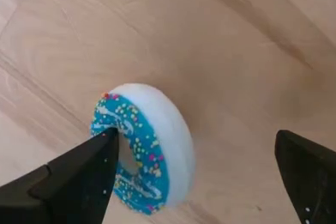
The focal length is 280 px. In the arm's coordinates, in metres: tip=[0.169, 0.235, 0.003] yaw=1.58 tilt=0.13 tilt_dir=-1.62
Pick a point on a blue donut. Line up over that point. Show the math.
Blue donut: at (143, 149)
Spot straight below the gripper: (204, 123)
Offset right in the image: about -0.021 m
Offset up in the image: about 0.000 m
Image right, in the arm's axes = (cos(yaw), sin(yaw)) = (cos(1.58), sin(1.58)) = (-0.009, 1.000)
Image up, in the arm's axes = (-sin(yaw), cos(yaw)) = (-1.000, -0.009)
Move = offset right * image right + offset up * image up = -0.021 * (-0.009, 1.000) + 0.000 * (-1.000, -0.009) = (0.000, -0.021) m
Target = tip + move = (0.169, 0.235) + (0.000, -0.021) = (0.169, 0.214) m
Length of the move = sqrt(0.000^2 + (-0.021)^2) = 0.021 m
Lined up to begin with (within 0.02 m)? 0.021 >= 0.02, so no
